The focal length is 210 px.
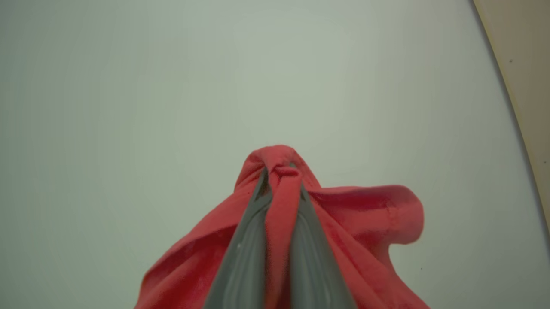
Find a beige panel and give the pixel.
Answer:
(524, 64)

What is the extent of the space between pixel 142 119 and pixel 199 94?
0.148 m

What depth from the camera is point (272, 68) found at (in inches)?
21.62

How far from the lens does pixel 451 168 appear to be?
2.030 feet

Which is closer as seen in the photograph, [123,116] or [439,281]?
[123,116]

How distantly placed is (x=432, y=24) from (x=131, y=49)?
2.935ft

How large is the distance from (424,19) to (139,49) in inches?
33.41

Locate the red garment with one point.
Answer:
(365, 210)

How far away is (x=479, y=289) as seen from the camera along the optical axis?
0.644 metres

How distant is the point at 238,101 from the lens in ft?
1.734

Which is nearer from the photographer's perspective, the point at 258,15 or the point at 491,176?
the point at 258,15

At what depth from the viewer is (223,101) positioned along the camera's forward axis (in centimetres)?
52.3

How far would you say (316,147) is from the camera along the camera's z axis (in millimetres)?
560

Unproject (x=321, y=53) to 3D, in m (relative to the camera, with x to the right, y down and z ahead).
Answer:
(0.128, -0.314, 0.575)

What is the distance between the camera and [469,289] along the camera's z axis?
629 millimetres

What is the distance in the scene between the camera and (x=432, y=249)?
60.1 centimetres

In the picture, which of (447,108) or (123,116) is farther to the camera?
(447,108)

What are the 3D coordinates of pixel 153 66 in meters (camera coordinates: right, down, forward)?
(-0.306, -0.246, 0.505)

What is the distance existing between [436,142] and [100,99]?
3.029 feet
